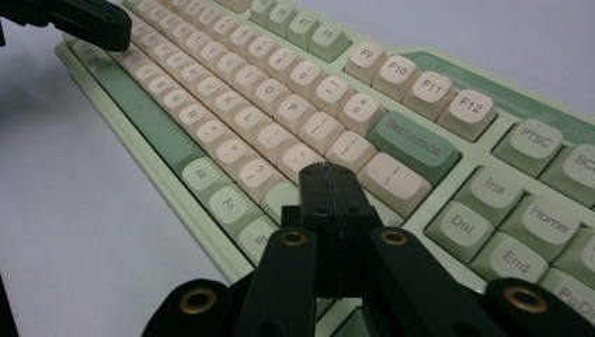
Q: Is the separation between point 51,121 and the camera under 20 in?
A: yes
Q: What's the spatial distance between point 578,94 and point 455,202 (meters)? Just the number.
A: 0.117
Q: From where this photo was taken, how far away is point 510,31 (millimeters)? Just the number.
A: 199
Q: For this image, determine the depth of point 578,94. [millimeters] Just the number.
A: 166
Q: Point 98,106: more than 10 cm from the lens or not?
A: yes
